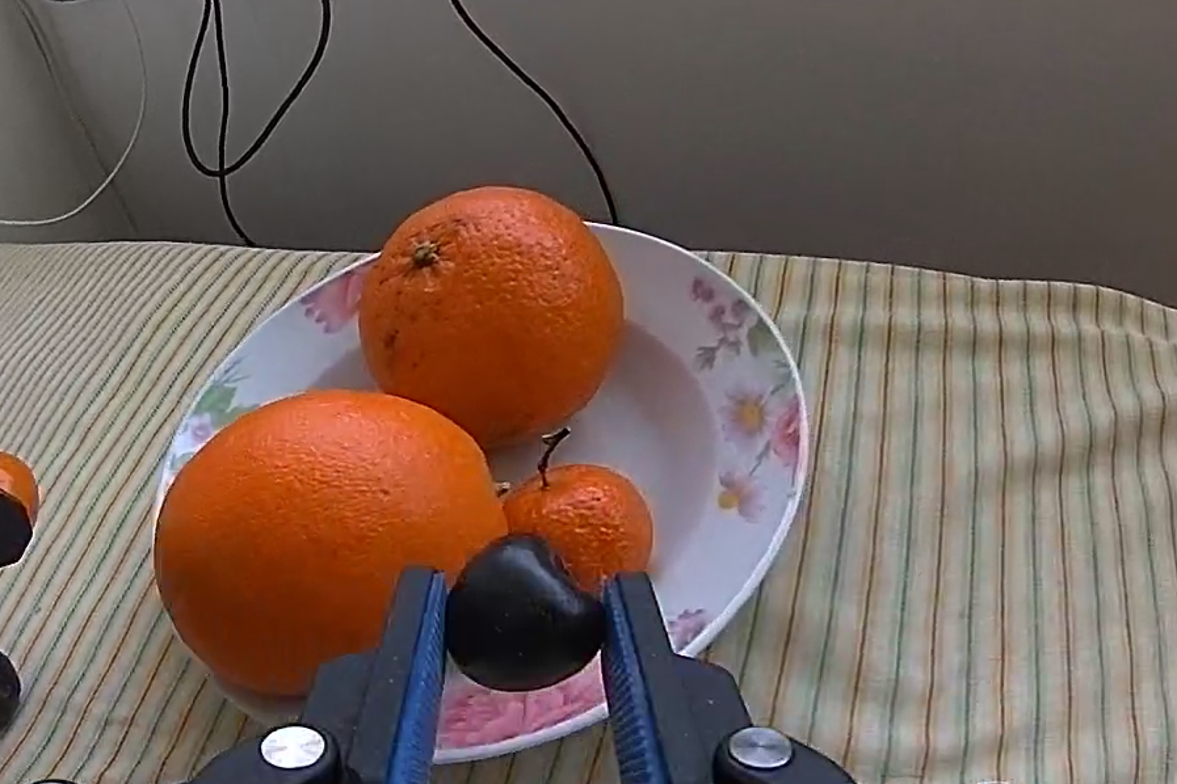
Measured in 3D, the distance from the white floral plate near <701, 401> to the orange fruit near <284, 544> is 5 inches.
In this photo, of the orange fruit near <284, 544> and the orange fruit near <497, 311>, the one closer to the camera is the orange fruit near <284, 544>.
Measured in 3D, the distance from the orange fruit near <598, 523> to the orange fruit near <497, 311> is 2 inches.
